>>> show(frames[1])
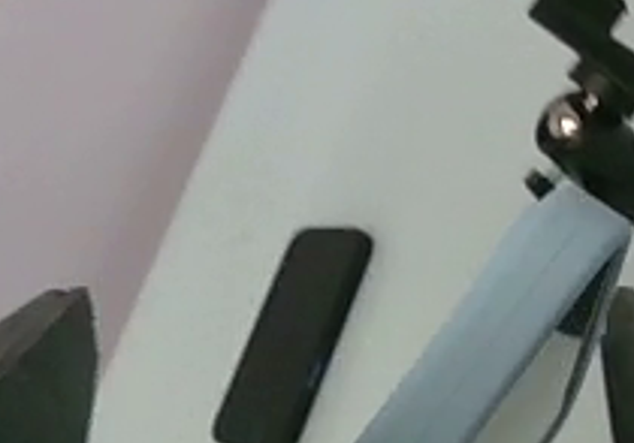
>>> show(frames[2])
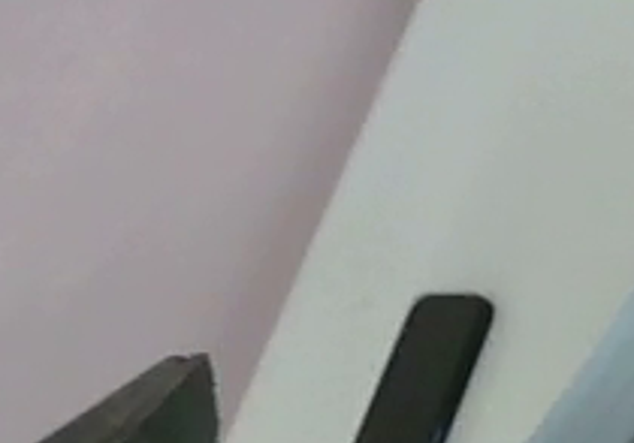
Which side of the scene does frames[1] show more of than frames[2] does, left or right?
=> Right.
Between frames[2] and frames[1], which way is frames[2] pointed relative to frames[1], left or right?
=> Left.
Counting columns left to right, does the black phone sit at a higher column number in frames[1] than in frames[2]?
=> No.
